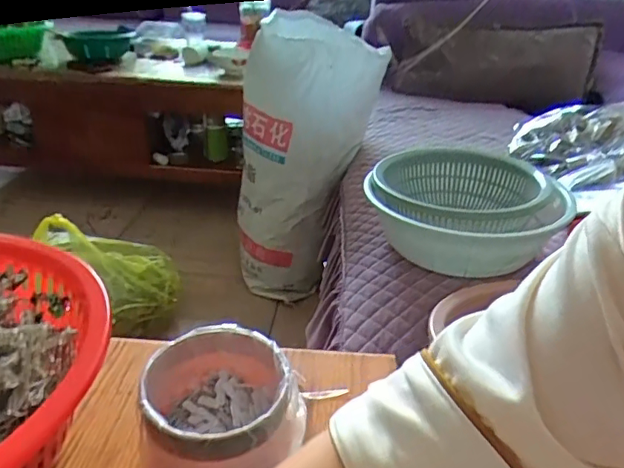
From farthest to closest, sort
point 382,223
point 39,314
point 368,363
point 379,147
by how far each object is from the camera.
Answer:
point 379,147 → point 382,223 → point 368,363 → point 39,314

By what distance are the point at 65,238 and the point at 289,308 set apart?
1.994ft

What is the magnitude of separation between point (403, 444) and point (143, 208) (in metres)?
1.807

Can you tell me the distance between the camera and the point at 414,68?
157.9 centimetres

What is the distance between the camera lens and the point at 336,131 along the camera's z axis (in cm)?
117.7

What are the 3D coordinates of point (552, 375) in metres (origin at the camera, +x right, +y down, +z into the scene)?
(0.085, 0.050, 0.187)

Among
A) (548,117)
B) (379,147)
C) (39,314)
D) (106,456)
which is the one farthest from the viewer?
(379,147)

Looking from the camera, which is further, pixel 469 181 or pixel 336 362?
pixel 469 181

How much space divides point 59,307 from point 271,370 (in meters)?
0.192

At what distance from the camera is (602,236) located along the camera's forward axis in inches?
8.21

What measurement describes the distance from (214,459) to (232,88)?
1.414 meters

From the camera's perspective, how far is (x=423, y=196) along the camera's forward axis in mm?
950

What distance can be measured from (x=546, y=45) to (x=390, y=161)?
853 millimetres

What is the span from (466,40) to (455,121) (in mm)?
227

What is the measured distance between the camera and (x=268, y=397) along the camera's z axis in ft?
1.504

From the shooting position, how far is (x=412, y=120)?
1.418 metres

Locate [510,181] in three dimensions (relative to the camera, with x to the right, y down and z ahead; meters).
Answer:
(0.383, -0.100, 1.023)

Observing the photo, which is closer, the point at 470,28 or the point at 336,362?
the point at 336,362

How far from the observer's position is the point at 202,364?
46.8 cm

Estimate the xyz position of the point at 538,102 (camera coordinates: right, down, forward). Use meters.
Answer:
(0.622, -0.361, 1.457)

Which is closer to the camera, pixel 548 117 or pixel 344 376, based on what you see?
pixel 344 376

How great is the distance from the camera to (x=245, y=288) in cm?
150.8

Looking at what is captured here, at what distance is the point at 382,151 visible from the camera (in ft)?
4.258
